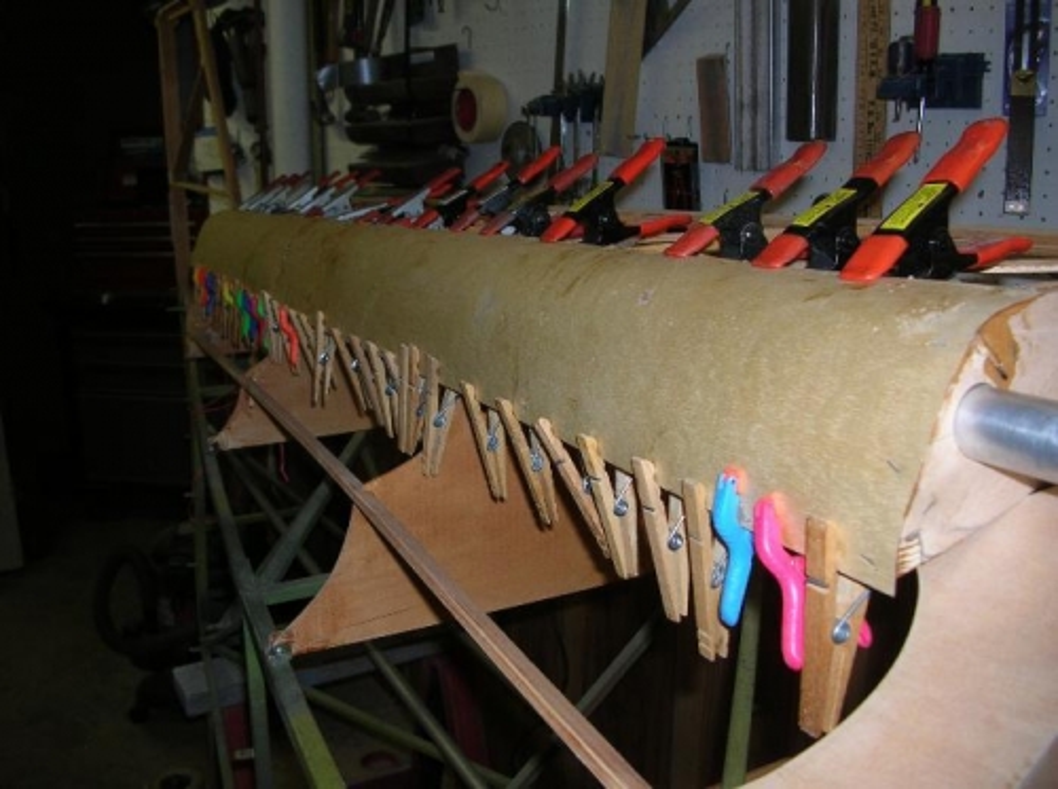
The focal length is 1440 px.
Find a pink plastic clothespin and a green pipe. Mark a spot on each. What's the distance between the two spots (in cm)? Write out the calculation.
Pink plastic clothespin: at (788, 582), depth ~ 63.8 cm
Green pipe: at (743, 690), depth ~ 97.6 cm
Offset in the image plane ~ 12.1 cm
Depth offset = 97.6 - 63.8 = 33.8 cm
Total distance = sqrt(offset in the image plane**2 + depth offset**2) = sqrt(12.1**2 + 33.8**2) = 35.9 cm
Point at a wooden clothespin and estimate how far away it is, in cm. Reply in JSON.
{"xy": [828, 629], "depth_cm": 63.0}
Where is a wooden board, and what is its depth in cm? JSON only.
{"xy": [458, 546], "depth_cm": 101.9}
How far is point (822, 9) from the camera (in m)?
1.151
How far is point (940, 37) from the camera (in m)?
1.058
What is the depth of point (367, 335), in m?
1.060
